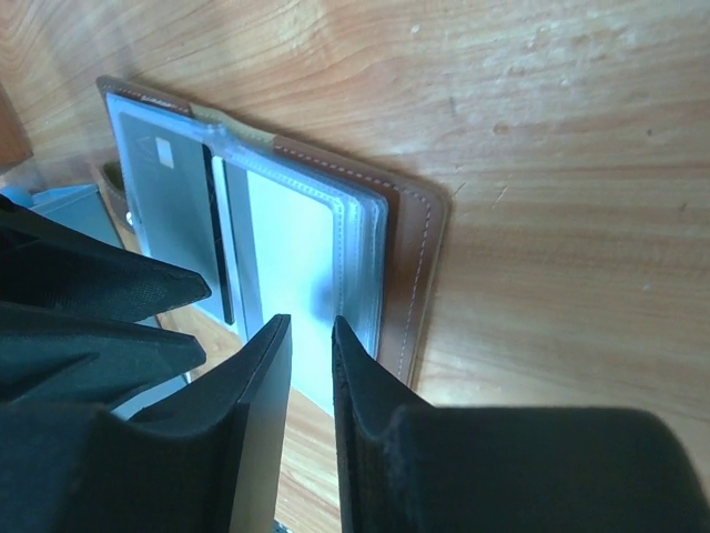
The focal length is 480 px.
How far away from the viewer does the point at (615, 93) sit? A rough figure will do. Answer: About 9 centimeters.
How far away does the point at (688, 330) sit from the point where this was shot? A rough figure will do. Answer: It's roughly 10 centimeters from the lens.
What depth would a depth sensor at the camera report for the point at (23, 285)? A rough figure will do. Answer: 18 centimeters.
camera to the point at (425, 189) distance pls
A rough figure will do. Answer: Roughly 12 centimeters from the viewpoint.
